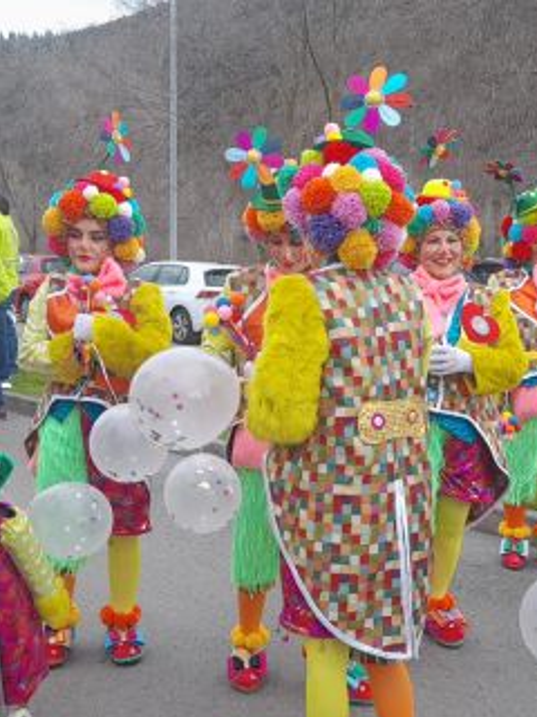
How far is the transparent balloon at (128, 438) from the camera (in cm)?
387.5
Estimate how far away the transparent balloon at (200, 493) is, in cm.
370.1
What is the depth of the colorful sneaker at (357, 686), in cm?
406.6
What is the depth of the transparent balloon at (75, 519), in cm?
369.1
